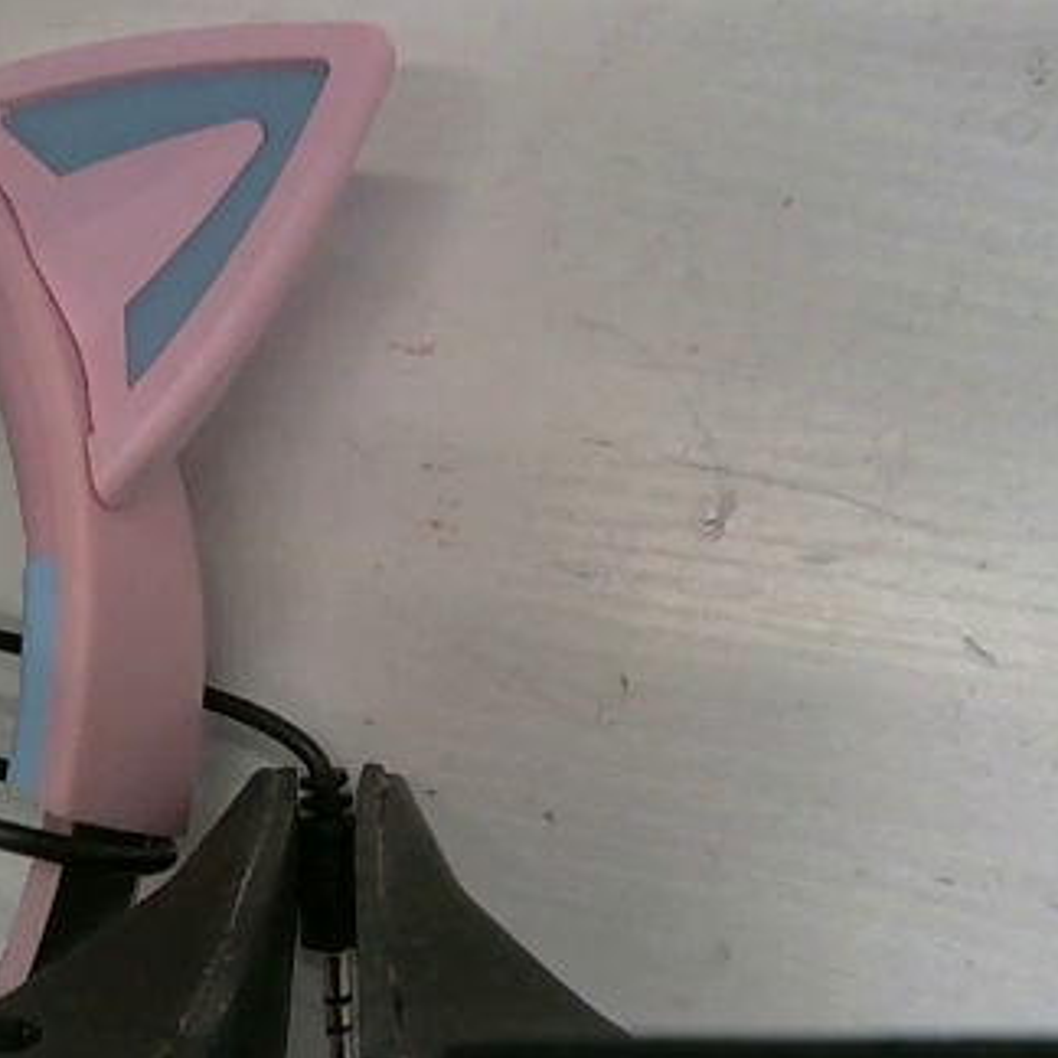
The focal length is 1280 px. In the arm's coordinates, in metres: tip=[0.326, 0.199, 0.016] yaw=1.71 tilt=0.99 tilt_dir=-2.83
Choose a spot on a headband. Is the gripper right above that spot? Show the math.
Headband: pixel (47, 292)
Where the gripper would land: (332, 808)
Error right in the picture ≈ -0.021 m
Error up in the picture ≈ 0.051 m
Picture right, in the arm's axes = (cos(yaw), sin(yaw)) = (cos(1.71), sin(1.71)) = (-0.139, 0.990)
Picture up, in the arm's axes = (-sin(yaw), cos(yaw)) = (-0.990, -0.139)
Move = error right × picture right + error up × picture up = -0.021 × (-0.139, 0.990) + 0.051 × (-0.990, -0.139) = (-0.048, -0.028) m
New position = tip + move = (0.326, 0.199) + (-0.048, -0.028) = (0.278, 0.171) m
Distance to move = √((-0.048)² + (-0.028)²) = 0.056 m
Lined up (within 0.02 m)? 0.056 ≥ 0.02, so no
